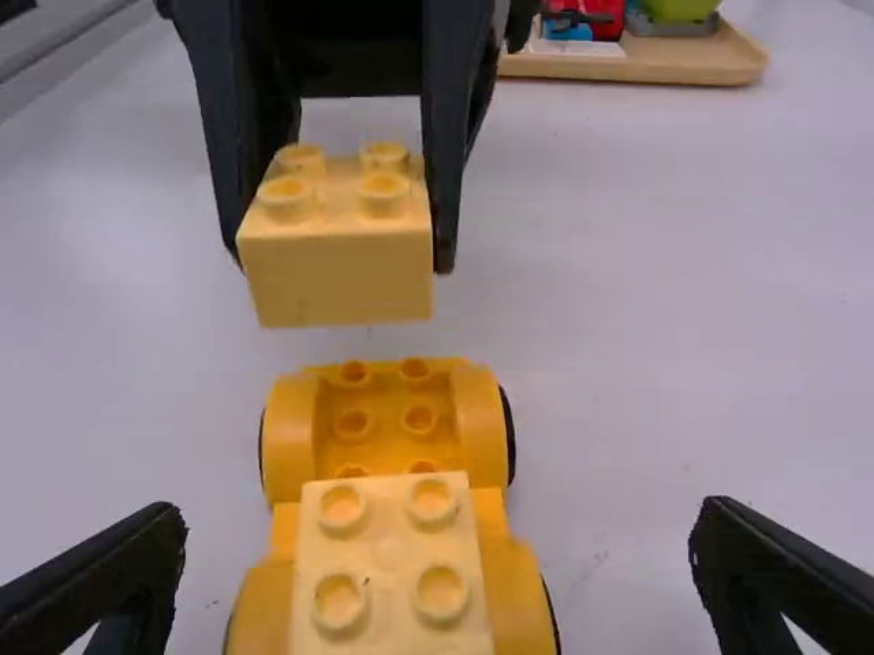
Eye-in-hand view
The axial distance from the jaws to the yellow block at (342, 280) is 1.6 cm.
